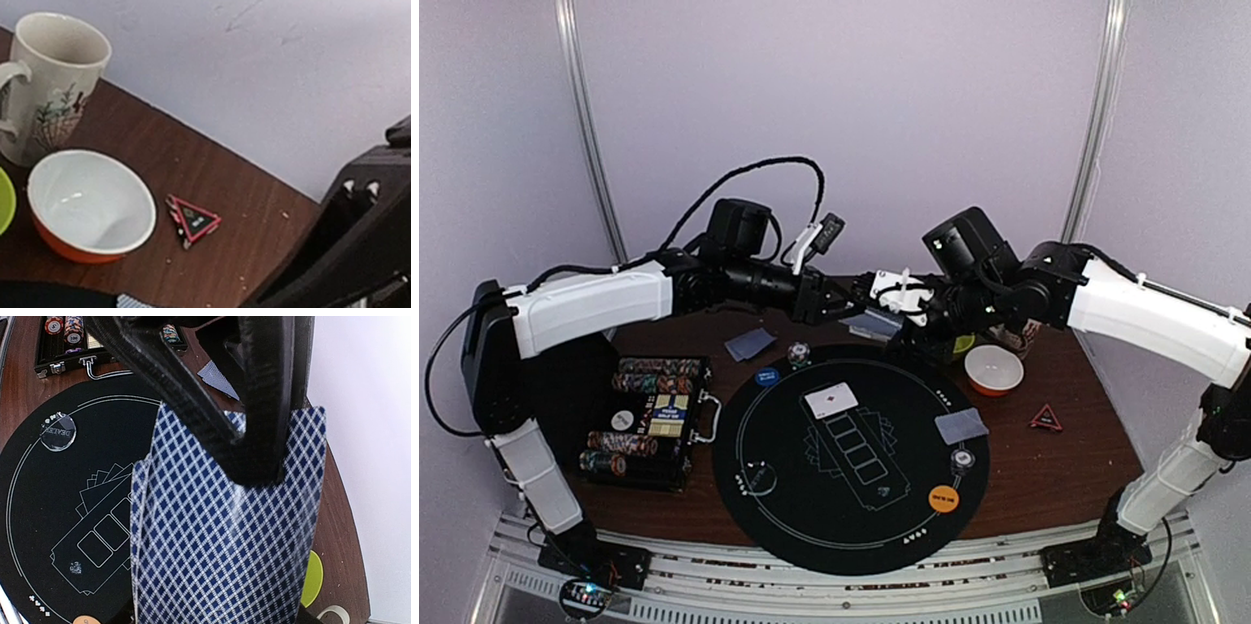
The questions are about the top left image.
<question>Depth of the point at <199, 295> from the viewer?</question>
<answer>Roughly 46.6 cm.</answer>
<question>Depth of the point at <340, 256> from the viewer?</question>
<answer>Roughly 12.4 cm.</answer>
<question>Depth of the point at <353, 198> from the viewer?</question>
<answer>Roughly 15.4 cm.</answer>
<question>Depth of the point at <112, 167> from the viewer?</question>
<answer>Roughly 45.9 cm.</answer>
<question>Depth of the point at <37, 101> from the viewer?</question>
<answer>Roughly 42.1 cm.</answer>
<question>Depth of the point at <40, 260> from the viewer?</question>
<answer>Roughly 40.7 cm.</answer>
